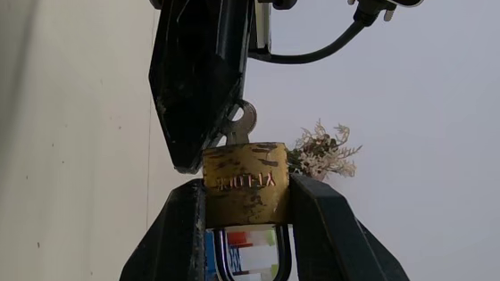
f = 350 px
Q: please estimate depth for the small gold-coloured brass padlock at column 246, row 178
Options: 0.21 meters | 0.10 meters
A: 0.10 meters
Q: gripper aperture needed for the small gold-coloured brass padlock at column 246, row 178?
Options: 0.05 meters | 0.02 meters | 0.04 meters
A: 0.02 meters
